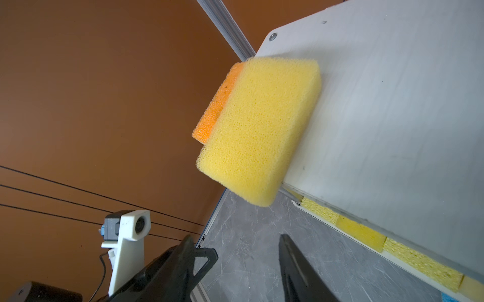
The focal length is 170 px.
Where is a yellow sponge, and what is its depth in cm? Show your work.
Location: (246, 154)
Opposite edges: (231, 190), (288, 59)
Size in pixels = √((288 - 231)² + (190 - 59)²) = 143 px
True size ≈ 11.9 cm
Distance from the camera = focal length × true size / size in pixels = 170 × 11.9 / 143 = 14.1 cm
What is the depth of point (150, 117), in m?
0.51
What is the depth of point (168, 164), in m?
0.57
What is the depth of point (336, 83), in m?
0.15
